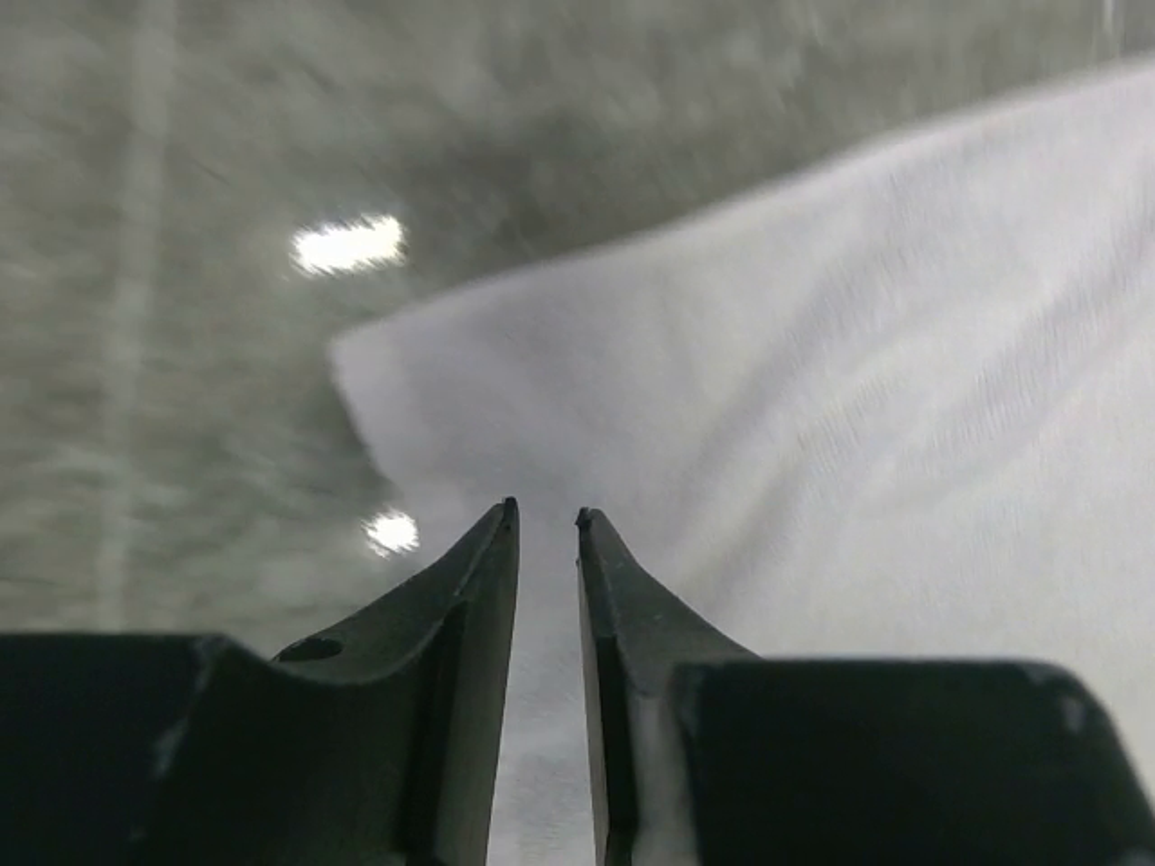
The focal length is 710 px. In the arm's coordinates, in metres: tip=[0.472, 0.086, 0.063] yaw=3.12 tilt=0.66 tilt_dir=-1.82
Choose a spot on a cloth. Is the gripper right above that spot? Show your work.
Cloth: at (852, 397)
Where the gripper would land: (524, 455)
Error right in the picture ≈ 0.099 m
Error up in the picture ≈ 0.014 m
Picture right, in the arm's axes = (cos(yaw), sin(yaw)) = (cos(3.12), sin(3.12)) = (-1.000, 0.022)
Picture up, in the arm's axes = (-sin(yaw), cos(yaw)) = (-0.022, -1.000)
Move = error right × picture right + error up × picture up = 0.099 × (-1.000, 0.022) + 0.014 × (-0.022, -1.000) = (-0.099, -0.012) m
New position = tip + move = (0.472, 0.086) + (-0.099, -0.012) = (0.373, 0.074) m
Distance to move = √((-0.099)² + (-0.012)²) = 0.100 m
Lined up (within 0.02 m)? 0.100 ≥ 0.02, so no
